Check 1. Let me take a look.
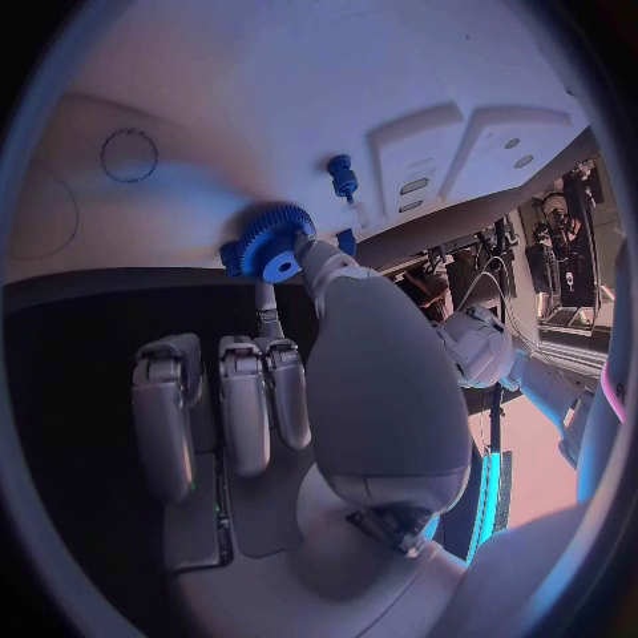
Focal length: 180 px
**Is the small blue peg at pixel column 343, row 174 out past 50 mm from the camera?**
yep

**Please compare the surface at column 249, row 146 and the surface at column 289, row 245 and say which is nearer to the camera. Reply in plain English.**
The surface at column 249, row 146, by the look of it.

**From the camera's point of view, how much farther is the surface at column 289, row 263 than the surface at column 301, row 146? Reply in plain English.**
About 76 mm further away.

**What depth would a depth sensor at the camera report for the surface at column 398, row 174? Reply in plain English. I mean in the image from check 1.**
It's about 98 mm away.

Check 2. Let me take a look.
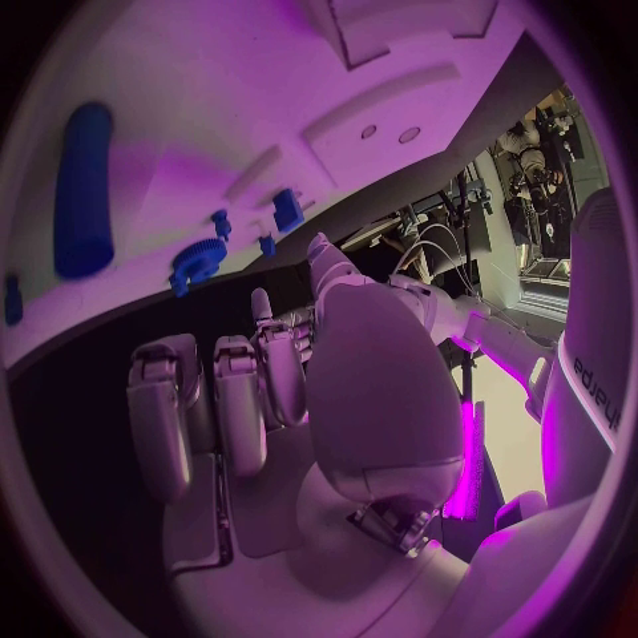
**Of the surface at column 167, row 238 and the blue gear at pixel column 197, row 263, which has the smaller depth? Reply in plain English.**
Pretty sure it's the surface at column 167, row 238.

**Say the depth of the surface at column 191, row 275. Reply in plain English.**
162 mm.

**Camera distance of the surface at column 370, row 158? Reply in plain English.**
Around 138 mm.

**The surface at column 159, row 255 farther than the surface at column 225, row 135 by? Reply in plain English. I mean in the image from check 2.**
The surface at column 159, row 255 is 54 mm farther back.

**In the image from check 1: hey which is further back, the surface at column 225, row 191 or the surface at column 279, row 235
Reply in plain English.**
The surface at column 279, row 235 is further.

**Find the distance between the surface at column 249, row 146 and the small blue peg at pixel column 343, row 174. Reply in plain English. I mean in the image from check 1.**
My estimate is 52 mm.

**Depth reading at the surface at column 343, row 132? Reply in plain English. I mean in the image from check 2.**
93 mm from the camera.

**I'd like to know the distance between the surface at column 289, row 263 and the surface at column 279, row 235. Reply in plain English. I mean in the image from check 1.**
My estimate is 23 mm.

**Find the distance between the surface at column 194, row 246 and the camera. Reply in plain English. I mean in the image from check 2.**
The camera is 146 mm from the surface at column 194, row 246.

